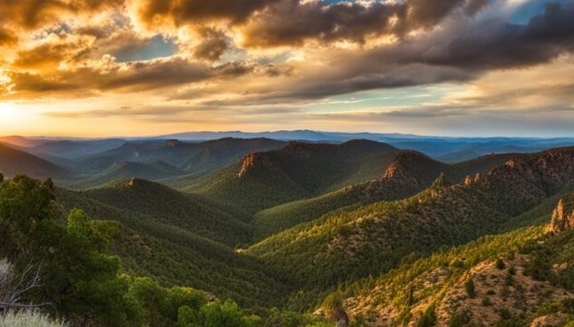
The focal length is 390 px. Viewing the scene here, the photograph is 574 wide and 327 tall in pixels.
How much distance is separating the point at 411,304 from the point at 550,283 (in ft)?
79.6

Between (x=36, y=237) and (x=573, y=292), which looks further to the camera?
(x=573, y=292)

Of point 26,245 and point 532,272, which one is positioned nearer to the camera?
point 26,245

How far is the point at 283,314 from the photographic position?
22337mm

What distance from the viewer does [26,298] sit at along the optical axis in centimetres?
1714

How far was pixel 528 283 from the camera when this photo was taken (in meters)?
68.0

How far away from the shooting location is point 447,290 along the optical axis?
7009 cm

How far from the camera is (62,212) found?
23.8 metres

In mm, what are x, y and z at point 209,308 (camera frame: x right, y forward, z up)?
(-3712, 17985, -6941)

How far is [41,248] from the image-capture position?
67.4ft

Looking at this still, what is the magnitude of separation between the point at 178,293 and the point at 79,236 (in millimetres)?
6110

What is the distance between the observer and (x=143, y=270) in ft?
219

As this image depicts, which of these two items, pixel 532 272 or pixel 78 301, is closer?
pixel 78 301

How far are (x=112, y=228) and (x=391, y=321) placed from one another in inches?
2486

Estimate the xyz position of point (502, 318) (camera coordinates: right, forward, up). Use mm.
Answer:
(31720, 57263, -23130)

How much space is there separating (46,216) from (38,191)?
1473 millimetres

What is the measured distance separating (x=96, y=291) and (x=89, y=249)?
2.80 meters

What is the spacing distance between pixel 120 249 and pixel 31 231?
61.3 m

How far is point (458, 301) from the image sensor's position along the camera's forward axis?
63814 mm

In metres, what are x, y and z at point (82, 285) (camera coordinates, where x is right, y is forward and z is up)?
(-10.49, 19.26, -6.30)

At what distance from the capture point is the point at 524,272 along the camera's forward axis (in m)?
72.1
